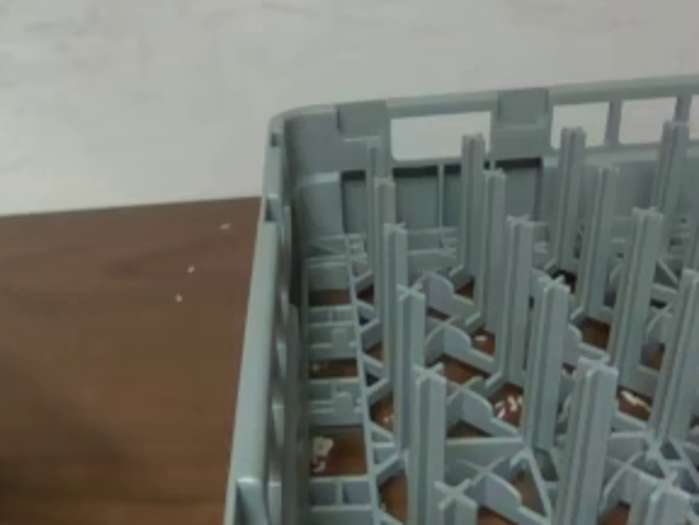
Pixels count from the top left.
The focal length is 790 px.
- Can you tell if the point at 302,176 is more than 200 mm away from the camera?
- Yes.
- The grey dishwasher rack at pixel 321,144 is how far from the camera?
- Estimated at 49.1 cm.
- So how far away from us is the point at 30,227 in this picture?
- 58.6 cm from the camera.
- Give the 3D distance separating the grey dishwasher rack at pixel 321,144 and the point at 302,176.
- Estimated: 2.3 cm.
